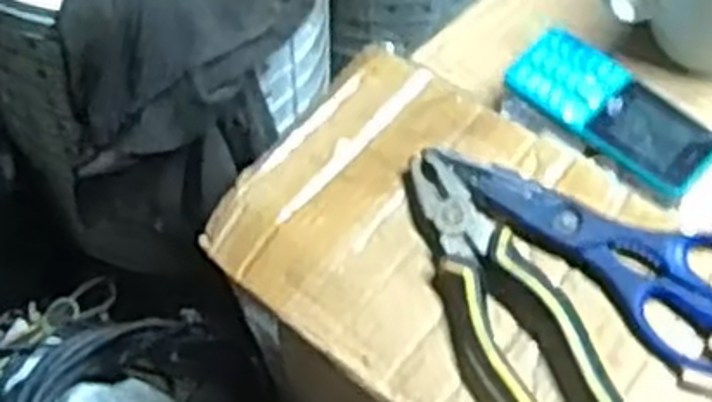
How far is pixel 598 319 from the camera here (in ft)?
2.001

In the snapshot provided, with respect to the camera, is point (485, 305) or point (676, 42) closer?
point (485, 305)

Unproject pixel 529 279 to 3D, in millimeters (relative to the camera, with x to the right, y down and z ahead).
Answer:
(93, 42, 619)

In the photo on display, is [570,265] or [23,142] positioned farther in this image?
[23,142]

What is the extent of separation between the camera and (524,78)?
0.691m

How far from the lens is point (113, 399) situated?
87.1 centimetres

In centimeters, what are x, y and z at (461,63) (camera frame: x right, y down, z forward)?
(6.7, -8.8, 73.9)

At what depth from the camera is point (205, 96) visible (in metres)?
0.763

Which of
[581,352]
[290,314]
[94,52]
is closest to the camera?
[581,352]

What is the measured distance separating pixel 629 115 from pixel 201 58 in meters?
0.278

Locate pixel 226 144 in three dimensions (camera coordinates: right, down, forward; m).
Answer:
(-0.092, -0.040, 0.823)

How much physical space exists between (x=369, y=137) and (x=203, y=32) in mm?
144

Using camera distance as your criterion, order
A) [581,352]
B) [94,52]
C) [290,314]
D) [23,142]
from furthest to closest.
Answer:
[23,142]
[94,52]
[290,314]
[581,352]

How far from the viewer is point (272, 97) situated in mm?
907

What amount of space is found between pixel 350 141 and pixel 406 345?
0.449 ft

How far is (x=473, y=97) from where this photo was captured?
0.699 meters

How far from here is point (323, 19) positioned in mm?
929

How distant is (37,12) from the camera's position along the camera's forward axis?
795 millimetres

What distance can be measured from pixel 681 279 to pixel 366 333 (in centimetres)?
17.1

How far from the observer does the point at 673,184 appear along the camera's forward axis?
2.120ft

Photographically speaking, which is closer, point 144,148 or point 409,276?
point 409,276

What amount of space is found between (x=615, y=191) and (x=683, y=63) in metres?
0.117

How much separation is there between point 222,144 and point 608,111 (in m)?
0.283
